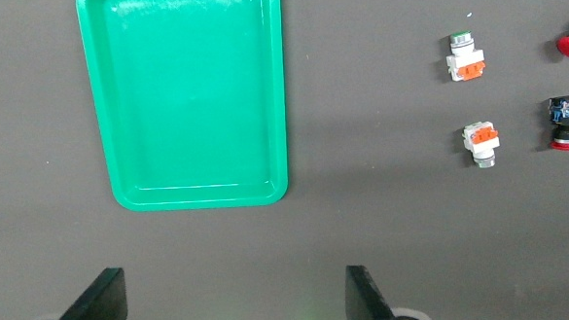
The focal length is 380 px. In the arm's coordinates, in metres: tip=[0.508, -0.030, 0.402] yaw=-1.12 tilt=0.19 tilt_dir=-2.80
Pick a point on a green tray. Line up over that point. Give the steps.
Green tray: pixel (184, 86)
Where the gripper would land: (259, 114)
Offset right in the picture ≈ -0.107 m
Offset up in the picture ≈ 0.044 m
Picture right, in the arm's axes = (cos(yaw), sin(yaw)) = (cos(-1.12), sin(-1.12)) = (0.436, -0.900)
Picture up, in the arm's axes = (-sin(yaw), cos(yaw)) = (0.900, 0.436)
Move = offset right × picture right + offset up × picture up = -0.107 × (0.436, -0.900) + 0.044 × (0.900, 0.436) = (-0.007, 0.115) m
Target = tip + move = (0.508, -0.030) + (-0.007, 0.115) = (0.501, 0.085) m
Length of the move = √((-0.007)² + 0.115²) = 0.115 m
Lined up before the move (within 0.02 m)? 0.115 ≥ 0.02, so no
